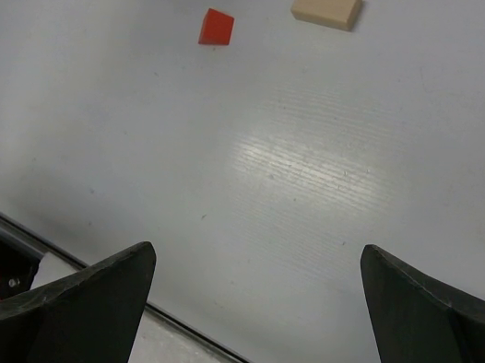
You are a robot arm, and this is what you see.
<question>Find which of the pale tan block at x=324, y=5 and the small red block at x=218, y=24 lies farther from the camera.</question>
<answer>the small red block</answer>
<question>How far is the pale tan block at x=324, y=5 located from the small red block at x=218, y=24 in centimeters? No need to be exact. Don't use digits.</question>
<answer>eleven centimetres</answer>
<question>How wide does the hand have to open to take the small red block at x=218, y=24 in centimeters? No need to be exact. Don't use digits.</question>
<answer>three centimetres</answer>
